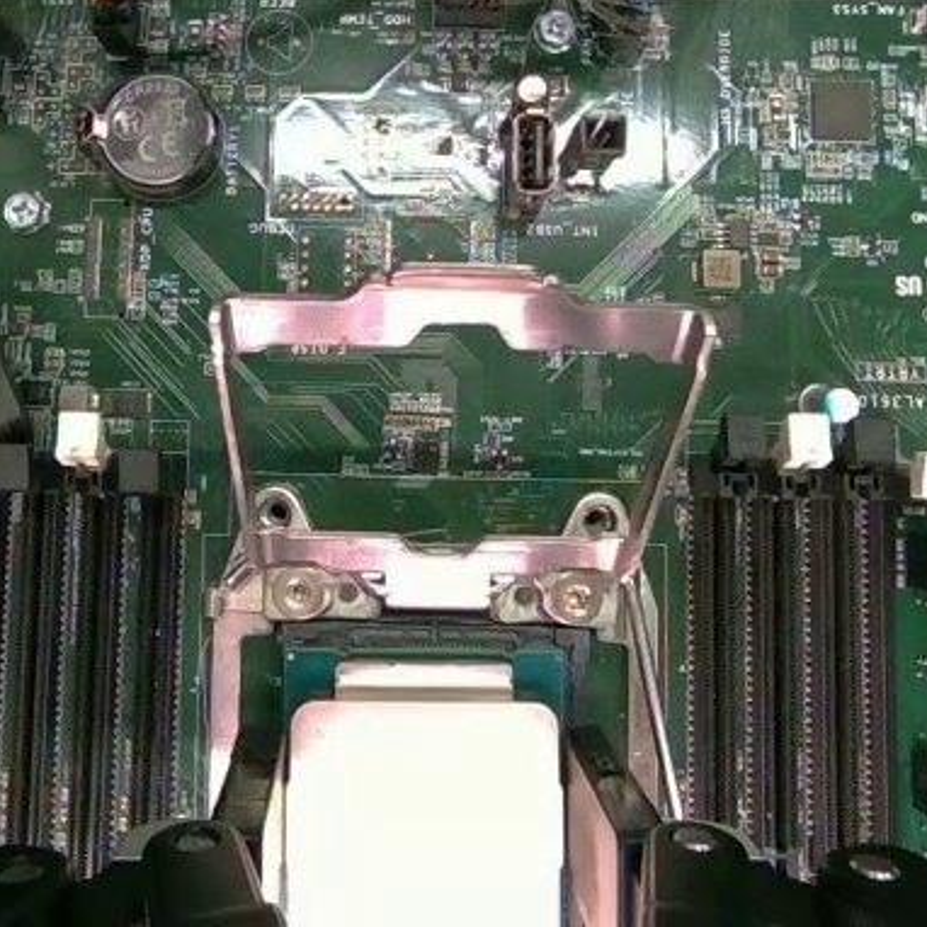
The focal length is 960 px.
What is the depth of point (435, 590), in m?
0.16
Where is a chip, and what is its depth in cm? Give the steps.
Pixel: (838, 103)
Opposite edges: (811, 111), (872, 111)
Apparent size = 872 - 811 = 61 px
True size: about 1.1 cm
Distance = focal length * true size / apparent size = 960 * 1.1 / 61 = 17.3 cm
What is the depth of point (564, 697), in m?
0.15
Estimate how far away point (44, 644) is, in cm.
16.2
